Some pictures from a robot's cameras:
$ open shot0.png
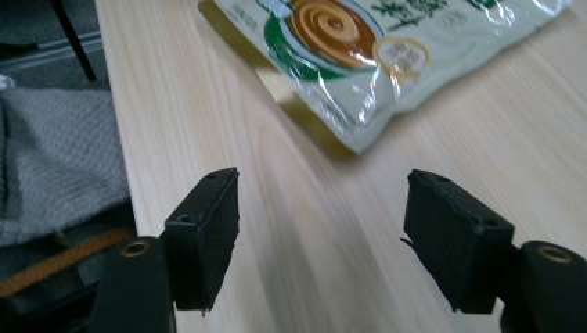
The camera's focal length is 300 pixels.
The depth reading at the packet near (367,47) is 6.1 inches.
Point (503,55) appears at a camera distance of 6.7 inches.
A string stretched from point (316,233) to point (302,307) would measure 1.2 inches.
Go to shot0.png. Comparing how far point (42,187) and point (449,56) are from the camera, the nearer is point (449,56).
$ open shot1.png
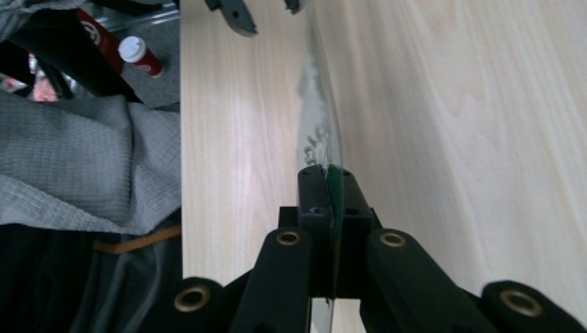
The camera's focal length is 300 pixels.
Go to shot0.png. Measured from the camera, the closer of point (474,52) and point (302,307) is point (302,307).
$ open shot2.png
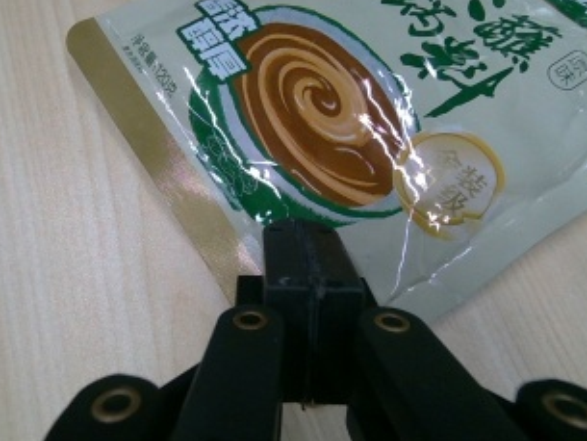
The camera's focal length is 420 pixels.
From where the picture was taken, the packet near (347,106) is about 4.5 inches away.
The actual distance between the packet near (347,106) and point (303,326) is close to 2.5 inches.
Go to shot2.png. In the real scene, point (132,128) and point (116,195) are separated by 0.8 inches, point to point.
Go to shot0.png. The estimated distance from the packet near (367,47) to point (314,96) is 1.6 inches.
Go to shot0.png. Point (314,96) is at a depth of 5.7 inches.
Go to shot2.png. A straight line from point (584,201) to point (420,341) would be 3.6 inches long.
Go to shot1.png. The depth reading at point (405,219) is 8.8 inches.
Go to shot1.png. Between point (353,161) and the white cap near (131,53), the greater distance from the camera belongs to the white cap near (131,53).
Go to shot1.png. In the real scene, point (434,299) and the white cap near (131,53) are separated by 45.8 inches, point to point.
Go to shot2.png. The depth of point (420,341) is 2.6 inches.
